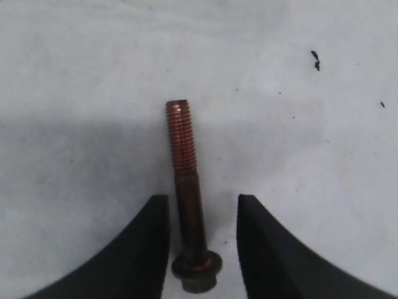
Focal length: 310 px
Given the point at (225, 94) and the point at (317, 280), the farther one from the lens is the point at (225, 94).
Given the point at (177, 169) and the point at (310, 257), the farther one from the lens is the point at (177, 169).
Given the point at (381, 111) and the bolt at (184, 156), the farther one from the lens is the point at (381, 111).
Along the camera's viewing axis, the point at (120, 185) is 11.6 centimetres out.
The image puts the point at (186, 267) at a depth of 11.8 centimetres.
